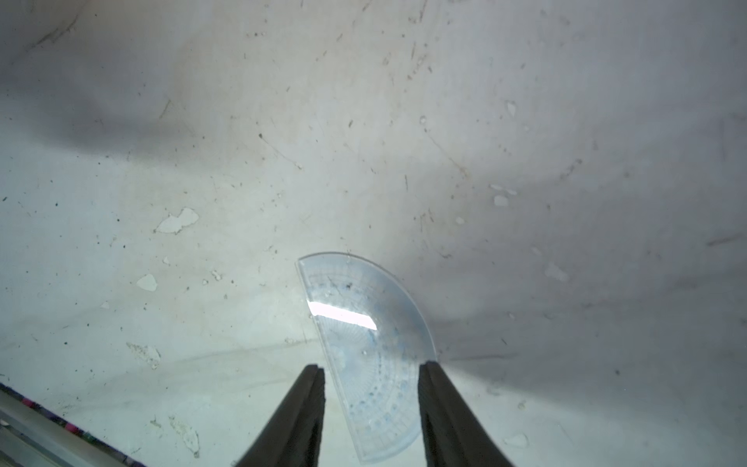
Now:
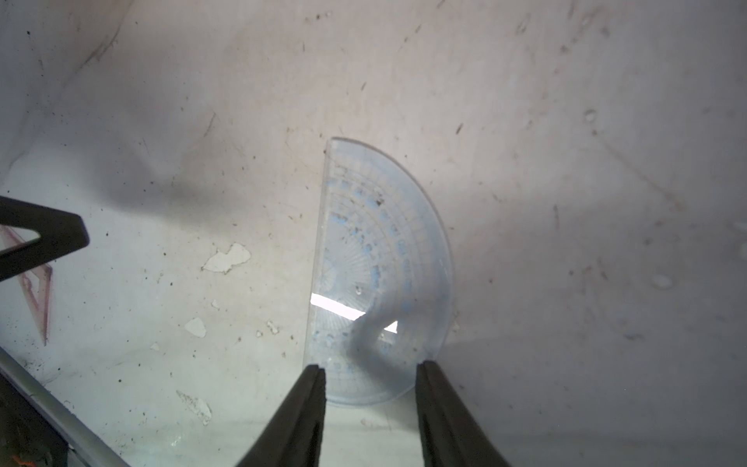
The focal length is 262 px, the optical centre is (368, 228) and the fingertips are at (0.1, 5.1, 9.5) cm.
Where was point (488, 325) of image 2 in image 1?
[369, 257]
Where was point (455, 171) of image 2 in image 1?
[348, 152]
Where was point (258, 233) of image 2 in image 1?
[206, 198]
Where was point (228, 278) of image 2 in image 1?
[179, 237]
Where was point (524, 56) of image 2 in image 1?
[388, 79]
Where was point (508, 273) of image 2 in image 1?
[380, 220]
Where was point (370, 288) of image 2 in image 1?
[293, 239]
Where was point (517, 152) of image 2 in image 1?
[384, 140]
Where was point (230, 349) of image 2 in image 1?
[179, 298]
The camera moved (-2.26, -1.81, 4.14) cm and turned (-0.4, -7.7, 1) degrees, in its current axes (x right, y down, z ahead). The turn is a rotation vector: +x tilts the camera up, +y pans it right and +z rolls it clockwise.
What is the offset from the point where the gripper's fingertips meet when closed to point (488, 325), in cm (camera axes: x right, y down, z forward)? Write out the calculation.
Same point in image 1: (369, 257)
Lens distortion: small
Corrected for the turn = (369, 257) rotated by (0.4, 7.7, -1) degrees = (405, 255)
Parallax in x = 405 − 488 = -83 px
Pixels from centre = 405 − 368 = 37 px
Depth = (focal length × move right − pixels from centre × move ahead) / parallax = (262 × (-2.26) − 37 × 4.14) / (-83) = (-592.12 − 153.18) / (-83) = -745.3 / (-83) = 9.0 cm
Right of the camera ≈ 4.1 cm
Down from the camera ≈ 3.1 cm
Offset = (right, down, depth) − fingertips = (4.1, 3.1, 9.0) − (0.1, 5.1, 9.5) = (4.0, -2.0, -0.5) cm
If I closed now, would that point be between the fingertips? no
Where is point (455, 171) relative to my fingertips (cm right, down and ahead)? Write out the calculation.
Same point in image 1: (348, 152)
Lens distortion: small
Corrected for the turn = (348, 152) rotated by (0.4, 7.7, -1) degrees = (382, 150)
Parallax in x = 382 − 455 = -73 px
Pixels from centre = 382 − 368 = 14 px
Depth = (focal length × move right − pixels from centre × move ahead) / parallax = (262 × (-2.26) − 14 × 4.14) / (-73) = (-592.12 − 57.96) / (-73) = -650.08 / (-73) = 8.9 cm
Right of the camera = (x − centre x) × depth / focal length = (455 − 368) × 8.9 / 262 = 3.0 cm
Down from the camera = (y − centre y) × depth / focal length = (171 − 228) × 8.9 / 262 = -1.9 cm
Offset = (right, down, depth) − fingertips = (3.0, -1.9, 8.9) − (0.1, 5.1, 9.5) = (2.9, -7.0, -0.6) cm
If I closed now, would that point be between the fingertips? no
